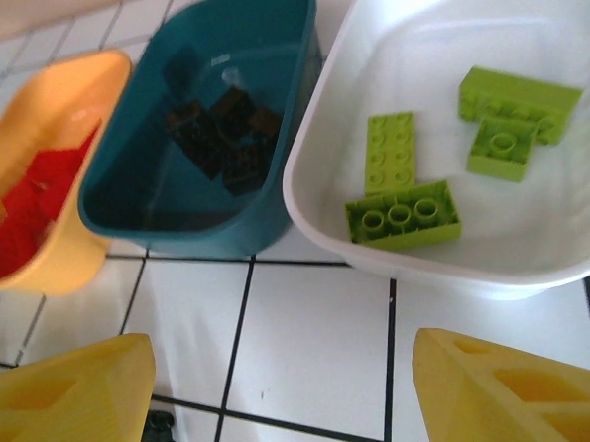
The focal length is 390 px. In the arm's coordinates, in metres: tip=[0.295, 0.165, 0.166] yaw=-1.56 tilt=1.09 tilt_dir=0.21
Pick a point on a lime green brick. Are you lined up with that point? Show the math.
Lime green brick: at (390, 154)
Spot straight below the gripper: (383, 417)
Gap right in the picture ≈ 0.035 m
Gap up in the picture ≈ 0.152 m
Picture right, in the arm's axes = (cos(yaw), sin(yaw)) = (cos(-1.56), sin(-1.56)) = (0.011, -1.000)
Picture up, in the arm's axes = (-sin(yaw), cos(yaw)) = (1.000, 0.011)
Move = gap right · picture right + gap up · picture up = 0.035 · (0.011, -1.000) + 0.152 · (1.000, 0.011) = (0.152, -0.033) m
Goal = tip + move = (0.295, 0.165) + (0.152, -0.033) = (0.447, 0.132) m
Length of the move = √(0.152² + (-0.033)²) = 0.156 m
Lined up (within 0.02 m)? 0.156 ≥ 0.02, so no
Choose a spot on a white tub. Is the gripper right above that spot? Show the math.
White tub: at (418, 25)
Spot straight below the gripper: (383, 417)
Gap right in the picture ≈ 0.081 m
Gap up in the picture ≈ 0.278 m
Picture right, in the arm's axes = (cos(yaw), sin(yaw)) = (cos(-1.56), sin(-1.56)) = (0.011, -1.000)
Picture up, in the arm's axes = (-sin(yaw), cos(yaw)) = (1.000, 0.011)
Move = gap right · picture right + gap up · picture up = 0.081 · (0.011, -1.000) + 0.278 · (1.000, 0.011) = (0.279, -0.078) m
Goal = tip + move = (0.295, 0.165) + (0.279, -0.078) = (0.574, 0.087) m
Length of the move = √(0.279² + (-0.078)²) = 0.290 m
Lined up (within 0.02 m)? 0.290 ≥ 0.02, so no
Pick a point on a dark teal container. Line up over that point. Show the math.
Dark teal container: at (249, 40)
Spot straight below the gripper: (383, 417)
Gap right in the picture ≈ -0.068 m
Gap up in the picture ≈ 0.329 m
Picture right, in the arm's axes = (cos(yaw), sin(yaw)) = (cos(-1.56), sin(-1.56)) = (0.011, -1.000)
Picture up, in the arm's axes = (-sin(yaw), cos(yaw)) = (1.000, 0.011)
Move = gap right · picture right + gap up · picture up = -0.068 · (0.011, -1.000) + 0.329 · (1.000, 0.011) = (0.328, 0.072) m
Goal = tip + move = (0.295, 0.165) + (0.328, 0.072) = (0.623, 0.237) m
Length of the move = √(0.328² + 0.072²) = 0.336 m
Lined up before the move (within 0.02 m)? 0.336 ≥ 0.02, so no
